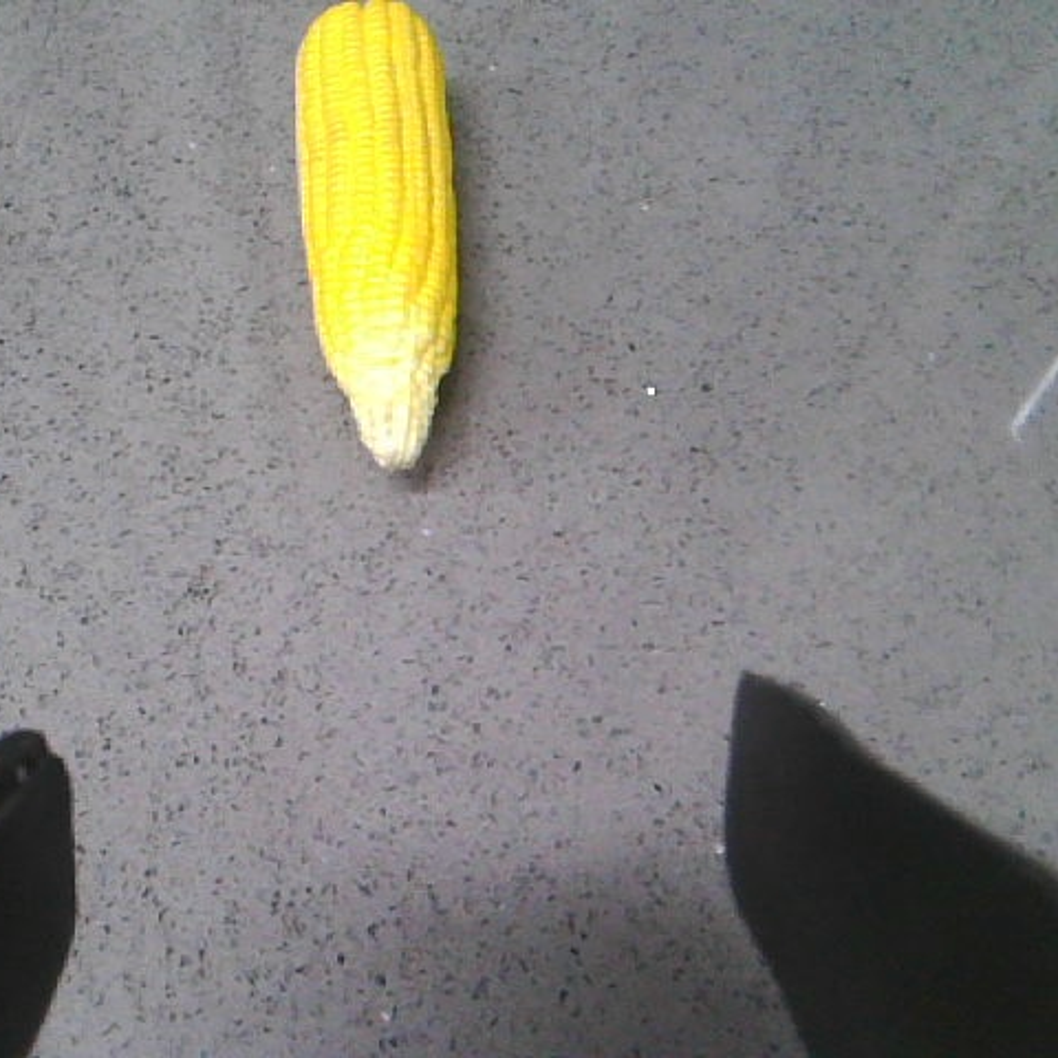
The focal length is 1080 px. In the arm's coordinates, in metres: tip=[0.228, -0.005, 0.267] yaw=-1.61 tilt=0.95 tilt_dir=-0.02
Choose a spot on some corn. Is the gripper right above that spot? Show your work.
Corn: pixel (371, 82)
Spot straight below the gripper: (432, 1032)
Gap right in the image ≈ -0.011 m
Gap up in the image ≈ 0.269 m
Image right, in the arm's axes = (cos(yaw), sin(yaw)) = (cos(-1.61), sin(-1.61)) = (-0.039, -0.999)
Image up, in the arm's axes = (-sin(yaw), cos(yaw)) = (0.999, -0.039)
Move = gap right * image right + gap up * image up = -0.011 * (-0.039, -0.999) + 0.269 * (0.999, -0.039) = (0.269, 0.000) m
Target = tip + move = (0.228, -0.005) + (0.269, 0.000) = (0.497, -0.005) m
Distance to move = sqrt(0.269^2 + 0.000^2) = 0.269 m
Lined up (within 0.02 m)? 0.269 >= 0.02, so no
